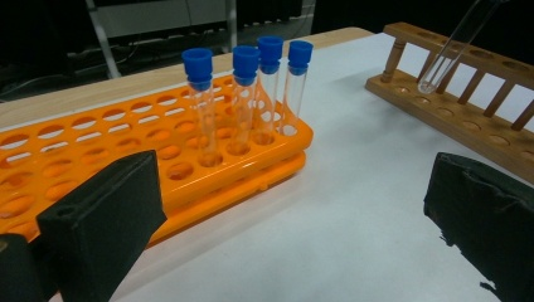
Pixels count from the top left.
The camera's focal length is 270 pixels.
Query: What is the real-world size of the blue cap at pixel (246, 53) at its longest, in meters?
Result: 0.023 m
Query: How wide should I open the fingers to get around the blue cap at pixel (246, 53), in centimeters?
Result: 1.4 cm
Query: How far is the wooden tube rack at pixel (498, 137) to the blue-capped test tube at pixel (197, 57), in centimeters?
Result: 31.9 cm
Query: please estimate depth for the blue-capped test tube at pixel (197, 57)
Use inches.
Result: 5.9 in
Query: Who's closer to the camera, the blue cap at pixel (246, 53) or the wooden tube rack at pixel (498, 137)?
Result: the blue cap
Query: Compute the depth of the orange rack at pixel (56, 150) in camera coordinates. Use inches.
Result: 7.6 in
